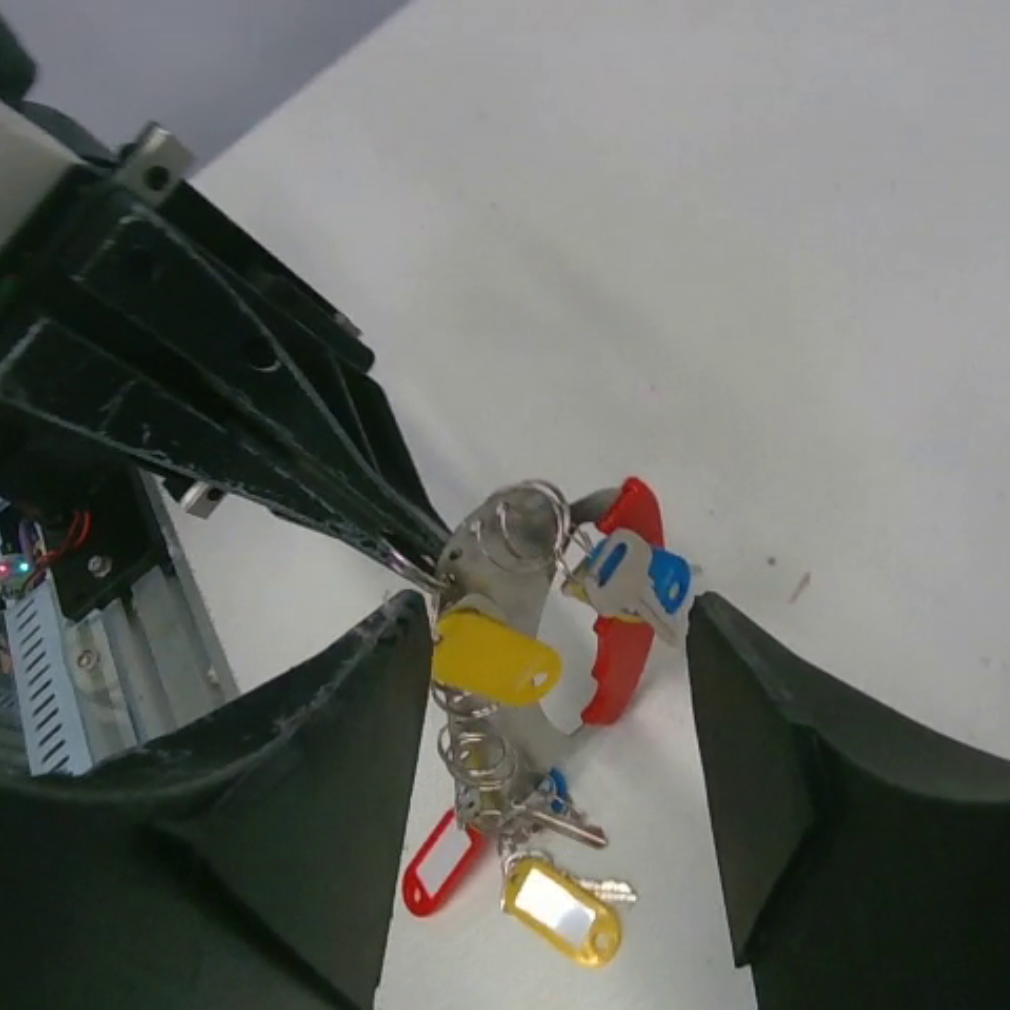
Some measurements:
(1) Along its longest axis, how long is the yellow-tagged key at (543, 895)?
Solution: 4.8 cm.
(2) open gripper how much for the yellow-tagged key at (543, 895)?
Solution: 2.3 cm.
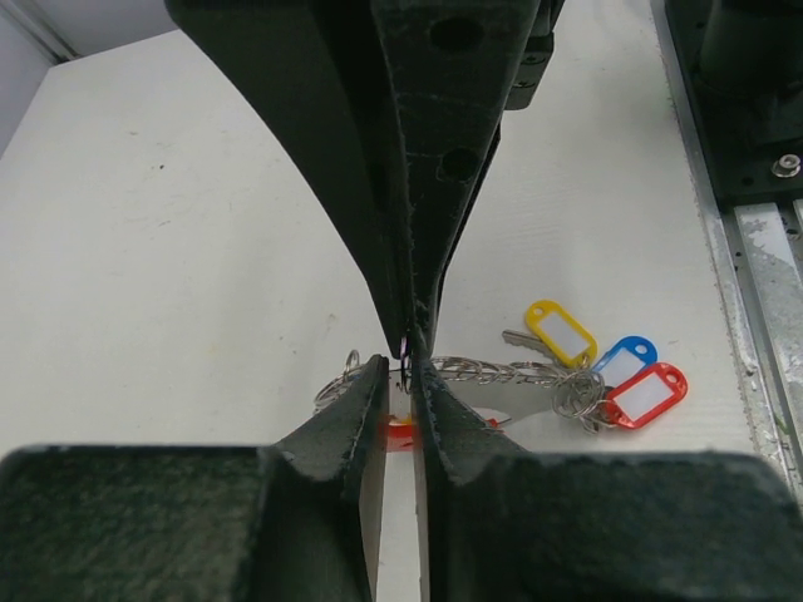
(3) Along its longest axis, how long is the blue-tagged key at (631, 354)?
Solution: 3.1 cm.
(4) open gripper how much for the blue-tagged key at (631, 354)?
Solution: 1.8 cm.
